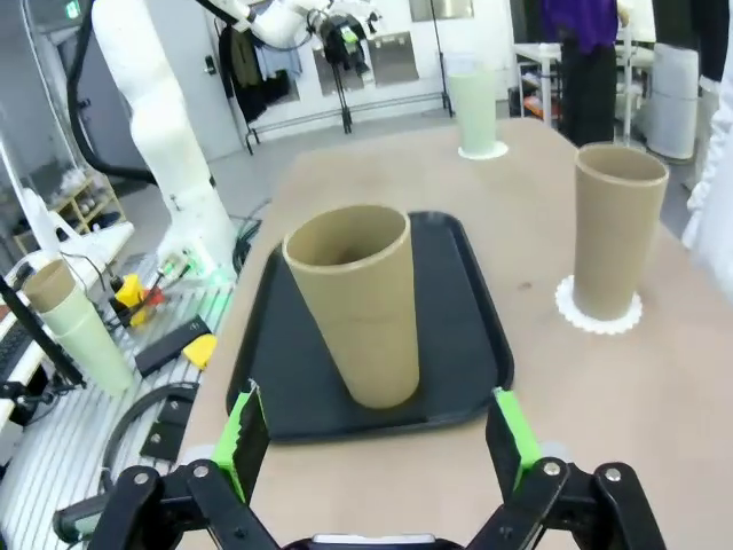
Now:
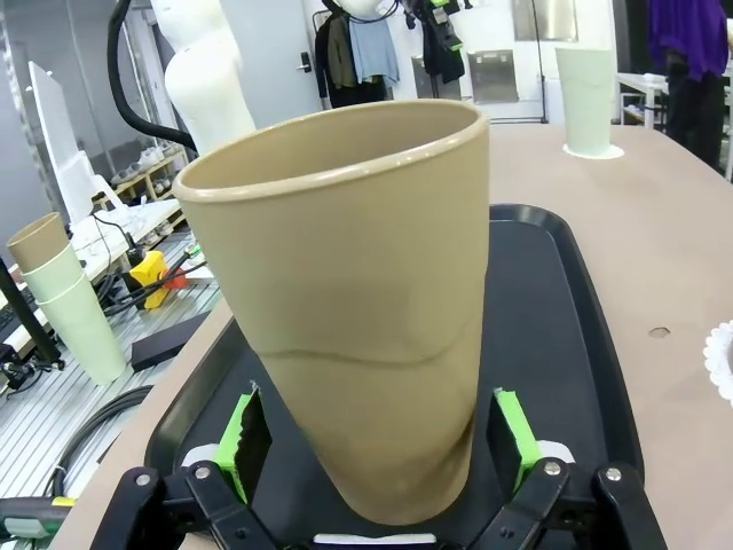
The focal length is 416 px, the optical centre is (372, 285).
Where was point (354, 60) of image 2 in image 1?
[258, 59]
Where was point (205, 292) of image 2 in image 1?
[181, 303]
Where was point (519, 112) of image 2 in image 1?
[419, 90]
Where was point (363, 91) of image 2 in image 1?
[268, 87]
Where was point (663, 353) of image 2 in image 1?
[526, 299]
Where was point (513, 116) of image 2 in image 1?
[414, 94]
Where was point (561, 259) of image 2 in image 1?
[458, 247]
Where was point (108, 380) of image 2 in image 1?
[121, 391]
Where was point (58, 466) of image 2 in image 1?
[104, 468]
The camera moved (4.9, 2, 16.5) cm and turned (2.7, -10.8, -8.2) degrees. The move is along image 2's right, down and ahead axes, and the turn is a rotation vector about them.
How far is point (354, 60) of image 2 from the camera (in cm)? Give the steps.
Match in image 1: (258, 59)
Lens distortion: too large to triangulate
Depth ≈ 311.7 cm
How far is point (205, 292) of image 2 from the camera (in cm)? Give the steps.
Match in image 1: (181, 303)
Lens distortion: too large to triangulate
Depth ≈ 67.2 cm
